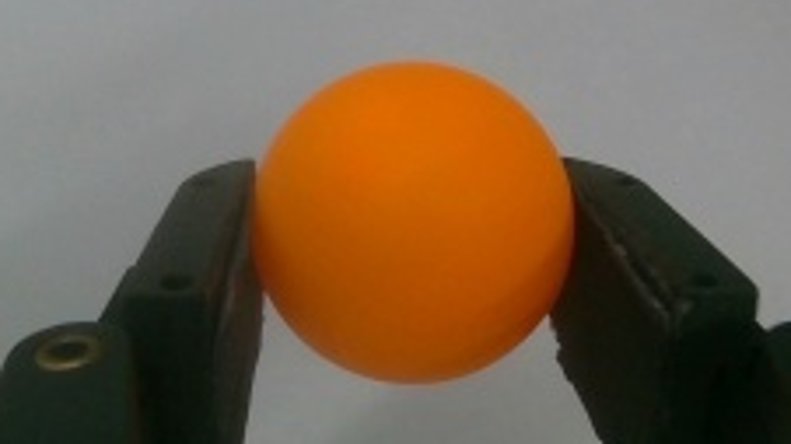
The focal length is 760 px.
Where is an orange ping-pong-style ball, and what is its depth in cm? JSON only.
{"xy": [411, 235], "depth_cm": 7.0}
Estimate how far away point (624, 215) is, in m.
0.082
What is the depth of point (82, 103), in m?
0.224
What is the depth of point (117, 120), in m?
0.221
